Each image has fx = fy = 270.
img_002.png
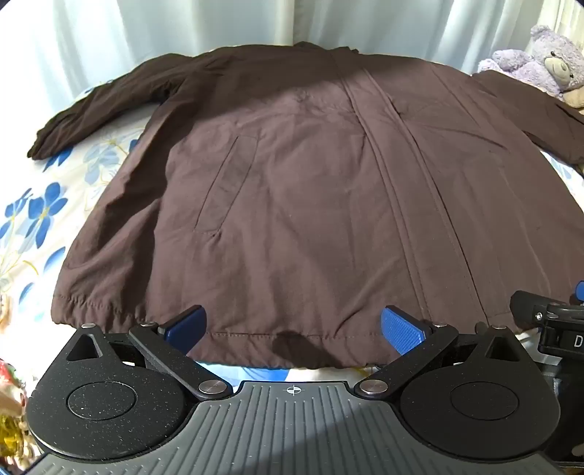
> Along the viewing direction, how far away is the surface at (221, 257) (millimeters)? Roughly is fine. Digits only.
202
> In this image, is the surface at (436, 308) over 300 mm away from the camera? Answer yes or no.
no
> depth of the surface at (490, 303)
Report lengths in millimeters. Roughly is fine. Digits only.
191
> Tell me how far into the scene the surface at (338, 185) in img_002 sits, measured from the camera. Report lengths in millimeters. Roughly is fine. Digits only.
248
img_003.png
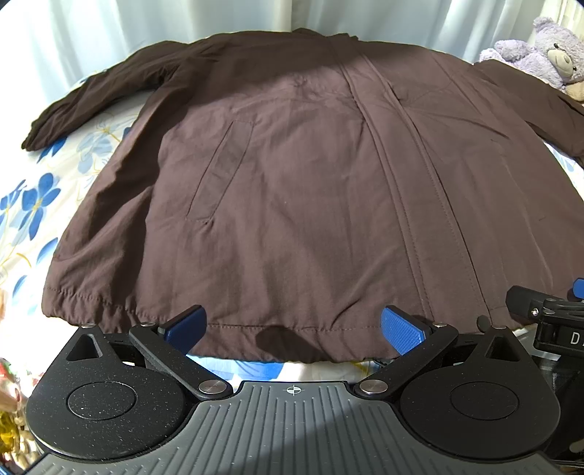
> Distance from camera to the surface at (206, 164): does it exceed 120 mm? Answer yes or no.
yes
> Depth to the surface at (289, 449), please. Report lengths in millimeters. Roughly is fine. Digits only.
42
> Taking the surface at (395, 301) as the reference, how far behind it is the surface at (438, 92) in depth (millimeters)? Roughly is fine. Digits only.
202
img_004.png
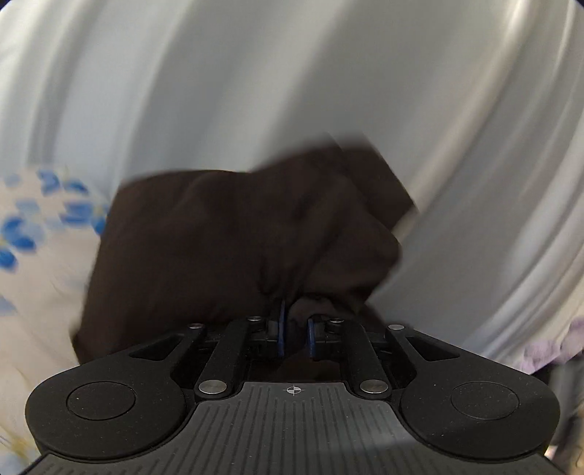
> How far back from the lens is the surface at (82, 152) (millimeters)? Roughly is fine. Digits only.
341
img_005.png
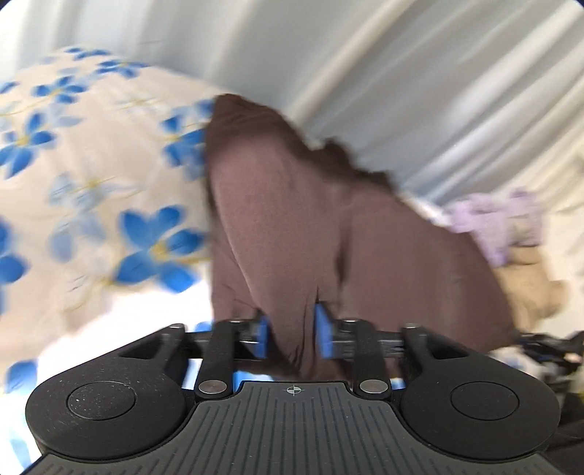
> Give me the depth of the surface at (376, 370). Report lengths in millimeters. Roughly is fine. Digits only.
67
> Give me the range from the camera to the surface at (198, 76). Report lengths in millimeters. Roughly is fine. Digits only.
461
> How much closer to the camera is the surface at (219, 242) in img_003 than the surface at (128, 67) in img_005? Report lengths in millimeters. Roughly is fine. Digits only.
149
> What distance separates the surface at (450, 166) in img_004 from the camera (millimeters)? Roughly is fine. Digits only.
331
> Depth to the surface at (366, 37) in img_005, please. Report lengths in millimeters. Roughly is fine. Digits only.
385
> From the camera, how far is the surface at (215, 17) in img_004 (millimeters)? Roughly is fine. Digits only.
249
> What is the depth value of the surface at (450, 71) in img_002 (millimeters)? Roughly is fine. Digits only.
504
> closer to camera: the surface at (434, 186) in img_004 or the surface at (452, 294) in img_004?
surface at (434, 186) in img_004
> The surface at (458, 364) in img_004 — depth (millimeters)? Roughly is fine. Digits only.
64
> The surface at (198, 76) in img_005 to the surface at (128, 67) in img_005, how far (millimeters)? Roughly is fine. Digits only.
156
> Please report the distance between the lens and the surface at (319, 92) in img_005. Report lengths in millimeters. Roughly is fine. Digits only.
500
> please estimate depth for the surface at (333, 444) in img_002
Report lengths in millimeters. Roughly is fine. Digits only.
43
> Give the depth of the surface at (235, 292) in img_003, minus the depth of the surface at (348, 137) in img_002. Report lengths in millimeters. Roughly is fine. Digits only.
-112
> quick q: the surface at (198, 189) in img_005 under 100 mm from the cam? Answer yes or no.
no
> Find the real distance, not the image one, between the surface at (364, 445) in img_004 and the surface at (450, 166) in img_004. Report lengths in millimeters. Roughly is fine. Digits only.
383
